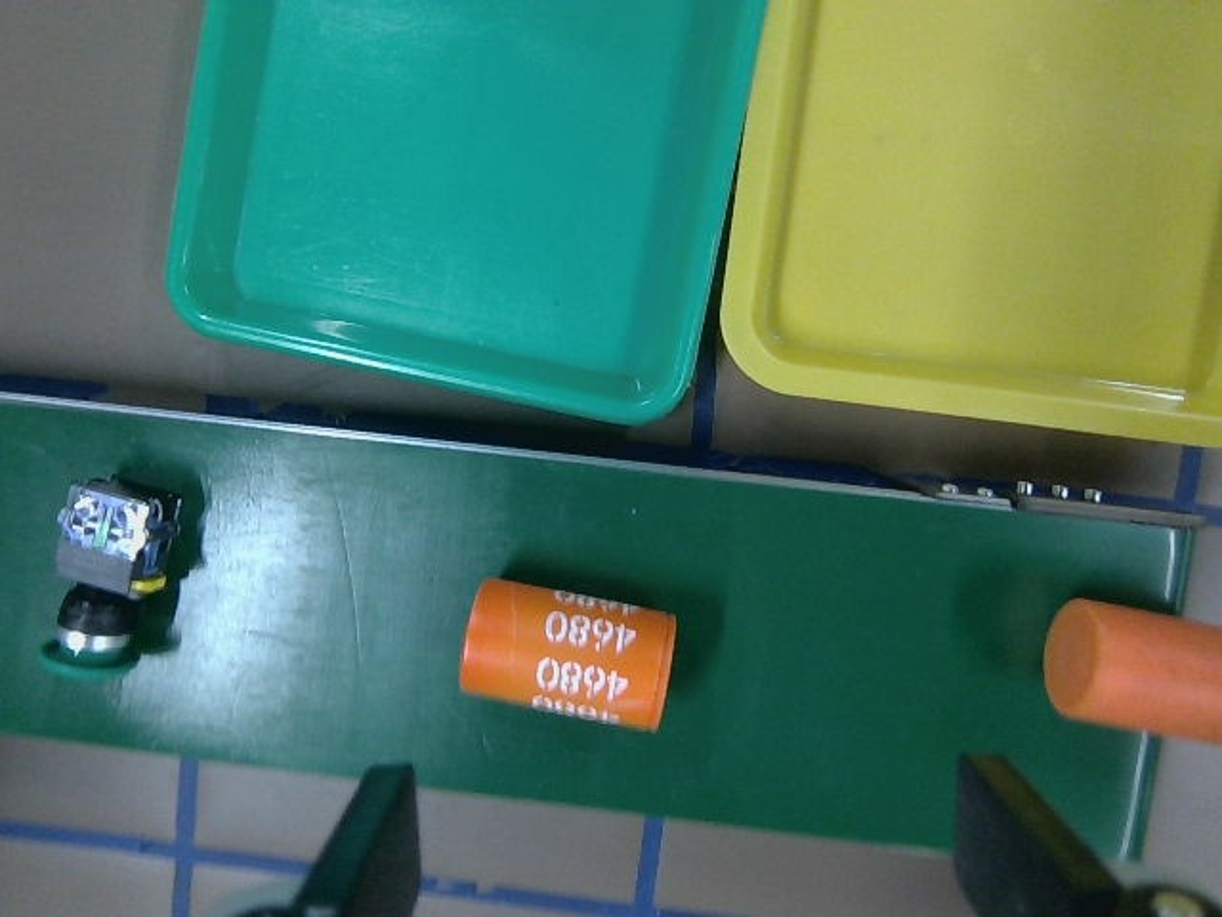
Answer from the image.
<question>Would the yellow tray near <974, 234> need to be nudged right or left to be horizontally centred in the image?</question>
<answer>Left</answer>
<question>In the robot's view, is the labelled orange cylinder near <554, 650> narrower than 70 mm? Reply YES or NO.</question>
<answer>YES</answer>
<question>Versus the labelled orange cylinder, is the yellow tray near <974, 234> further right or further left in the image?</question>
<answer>Right</answer>
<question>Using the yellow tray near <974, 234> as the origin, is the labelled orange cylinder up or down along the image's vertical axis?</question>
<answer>Down</answer>
